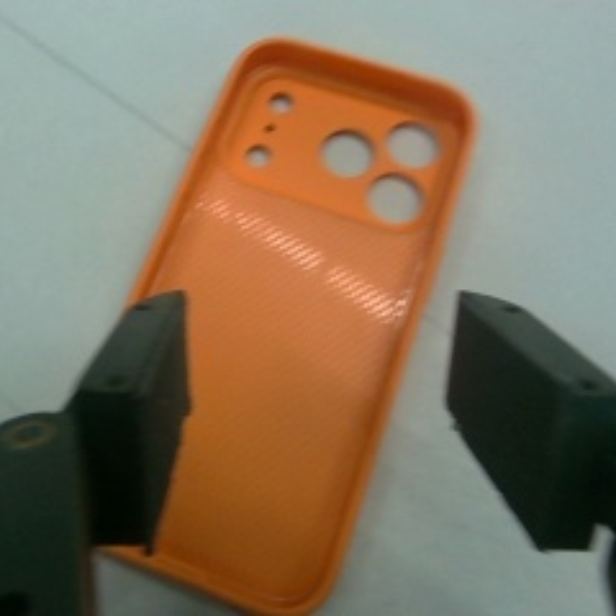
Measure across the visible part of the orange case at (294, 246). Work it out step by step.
Actual size ≈ 16.1 cm
Edge pixels: (187, 582), (355, 59)
Size in pixels = √((355 - 187)² + (582 - 59)²) = 549 px
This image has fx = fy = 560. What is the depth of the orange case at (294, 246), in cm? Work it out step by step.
Distance from the camera = focal length · actual size / size in pixels = 560 · 16.1 / 549 = 16.4 cm
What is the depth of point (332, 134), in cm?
17.8
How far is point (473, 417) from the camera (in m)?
0.09
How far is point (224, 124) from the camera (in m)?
0.18
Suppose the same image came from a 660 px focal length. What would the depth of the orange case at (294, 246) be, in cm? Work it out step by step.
Distance from the camera = focal length · actual size / size in pixels = 660 · 16.1 / 549 = 19.4 cm
